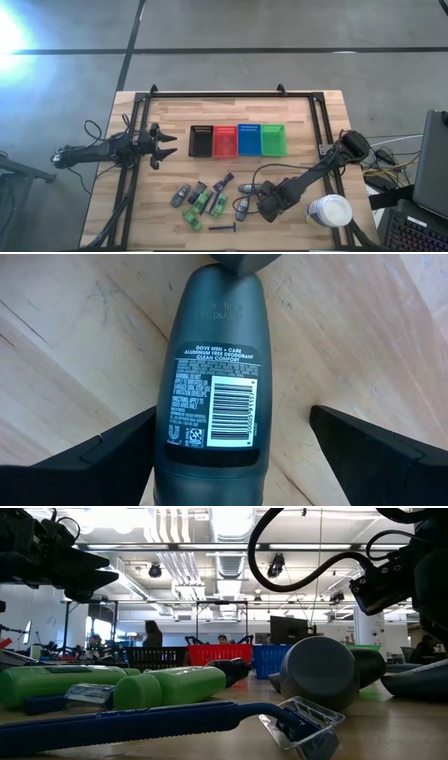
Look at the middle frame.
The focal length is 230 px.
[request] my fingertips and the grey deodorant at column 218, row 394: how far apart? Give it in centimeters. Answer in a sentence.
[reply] The gap from the gripper tips to the grey deodorant at column 218, row 394 is around 4.3 cm.
